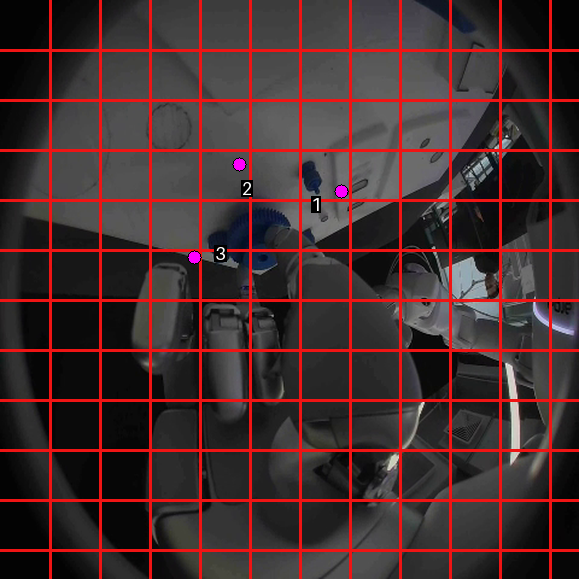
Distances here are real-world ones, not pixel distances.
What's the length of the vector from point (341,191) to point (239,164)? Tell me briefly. Point (341,191) and point (239,164) are 10.6 cm apart.
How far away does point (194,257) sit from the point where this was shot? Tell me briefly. The image puts point (194,257) at a depth of 17.0 cm.
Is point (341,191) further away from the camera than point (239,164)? yes
